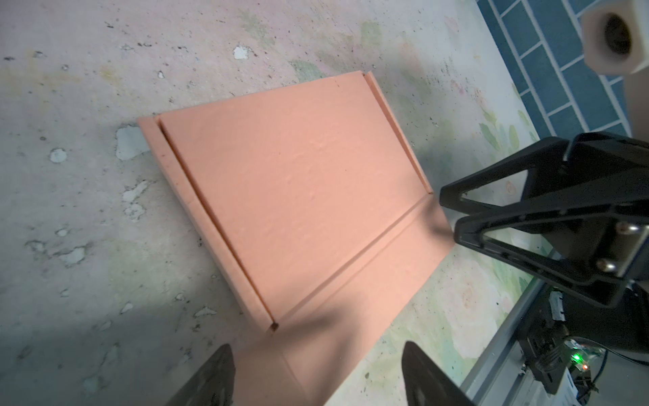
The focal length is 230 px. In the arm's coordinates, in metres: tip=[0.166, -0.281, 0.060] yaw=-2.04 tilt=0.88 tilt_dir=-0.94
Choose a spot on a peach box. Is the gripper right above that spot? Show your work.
Peach box: pixel (291, 168)
Where the gripper would land: (302, 348)
Gap right in the picture ≈ -0.007 m
Gap up in the picture ≈ 0.083 m
Picture right, in the arm's axes = (cos(yaw), sin(yaw)) = (cos(-2.04), sin(-2.04)) = (-0.452, -0.892)
Picture up, in the arm's axes = (-sin(yaw), cos(yaw)) = (0.892, -0.452)
Move = gap right · picture right + gap up · picture up = -0.007 · (-0.452, -0.892) + 0.083 · (0.892, -0.452) = (0.077, -0.031) m
New position = tip + move = (0.166, -0.281) + (0.077, -0.031) = (0.243, -0.312) m
Distance to move = √(0.077² + (-0.031)²) = 0.083 m
Lined up (within 0.02 m)? 0.083 ≥ 0.02, so no
